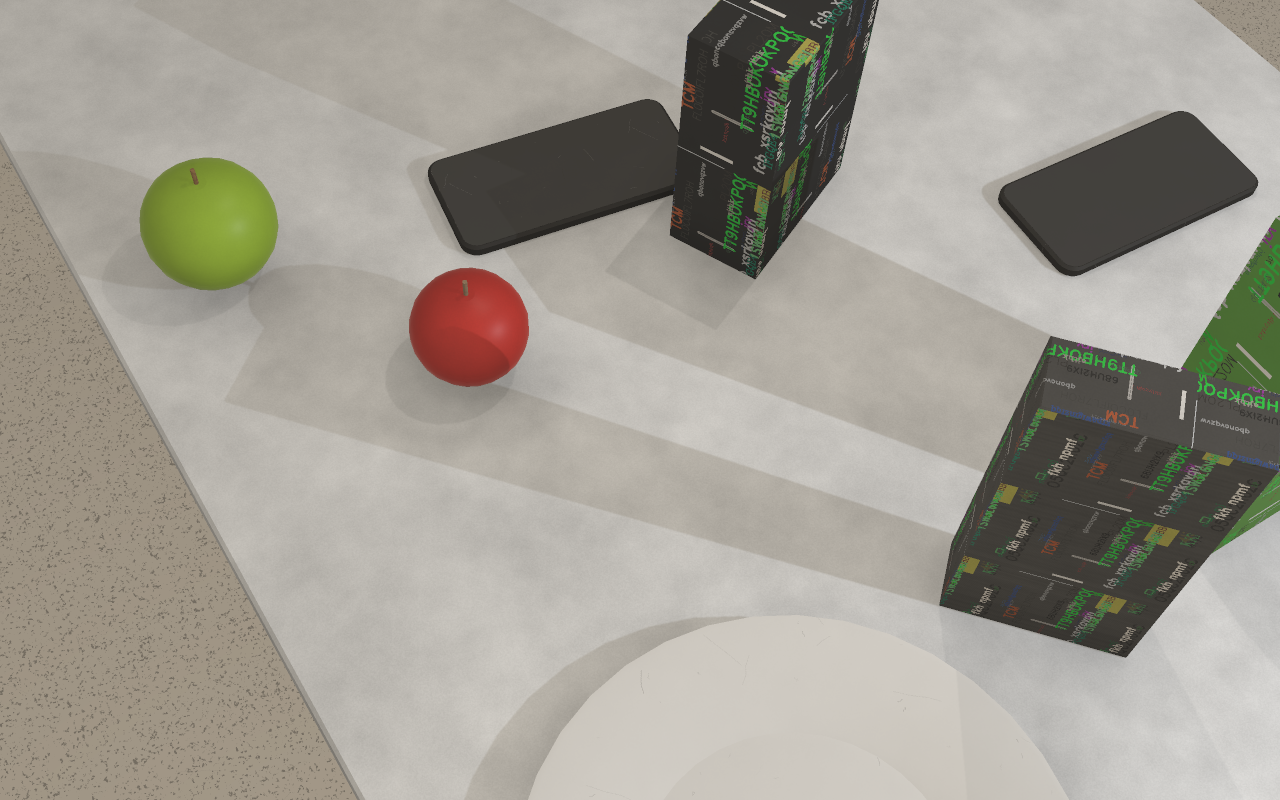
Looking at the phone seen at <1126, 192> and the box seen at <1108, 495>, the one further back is the phone.
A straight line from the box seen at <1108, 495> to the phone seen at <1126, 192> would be 32 cm long.
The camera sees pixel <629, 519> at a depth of 73 cm.
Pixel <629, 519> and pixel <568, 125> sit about 27 cm from each other.
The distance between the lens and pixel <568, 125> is 87 cm.
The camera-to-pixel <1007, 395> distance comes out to 79 cm.
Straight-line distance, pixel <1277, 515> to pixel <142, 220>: 62 cm.
